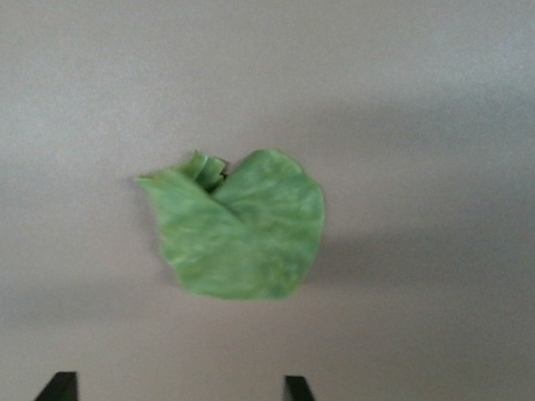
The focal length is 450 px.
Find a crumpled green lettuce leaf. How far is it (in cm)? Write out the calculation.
Pixel: (238, 228)
Opposite edges: (157, 229), (325, 222)
Apparent size = sqrt((325 - 157)^2 + (229 - 222)^2) = 168 px
Actual size ≈ 11.5 cm
Depth = focal length * actual size / apparent size = 450 * 11.5 / 168 = 30.8 cm
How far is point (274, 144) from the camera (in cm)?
29.1
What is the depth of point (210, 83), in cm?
28.4
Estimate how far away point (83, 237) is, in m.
0.32
